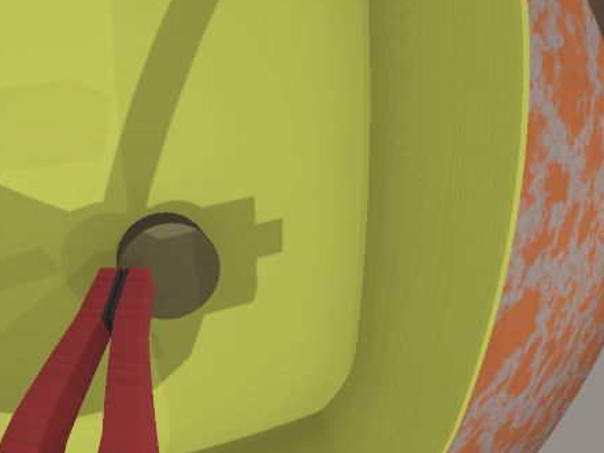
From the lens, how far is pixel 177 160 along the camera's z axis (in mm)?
149

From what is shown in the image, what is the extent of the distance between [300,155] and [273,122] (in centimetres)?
2.1

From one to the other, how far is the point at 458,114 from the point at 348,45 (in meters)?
0.065

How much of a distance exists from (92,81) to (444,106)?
0.452 ft

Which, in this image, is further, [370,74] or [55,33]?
[370,74]

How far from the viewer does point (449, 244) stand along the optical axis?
0.155 meters

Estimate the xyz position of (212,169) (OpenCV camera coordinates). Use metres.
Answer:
(-0.037, -0.024, 0.157)

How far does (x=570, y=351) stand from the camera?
1.718 ft

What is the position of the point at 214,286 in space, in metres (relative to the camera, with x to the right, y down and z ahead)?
(-0.036, 0.025, 0.155)

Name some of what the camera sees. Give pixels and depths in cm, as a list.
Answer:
- bin (81,129): 12.6 cm
- cap (171,262): 14.3 cm

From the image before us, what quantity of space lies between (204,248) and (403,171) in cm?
9.5

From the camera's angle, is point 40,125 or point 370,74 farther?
point 370,74

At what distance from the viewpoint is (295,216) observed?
183mm

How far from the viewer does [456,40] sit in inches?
5.12

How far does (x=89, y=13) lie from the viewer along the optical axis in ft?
0.374

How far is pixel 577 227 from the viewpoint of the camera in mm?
376

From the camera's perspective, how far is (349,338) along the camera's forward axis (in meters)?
0.227
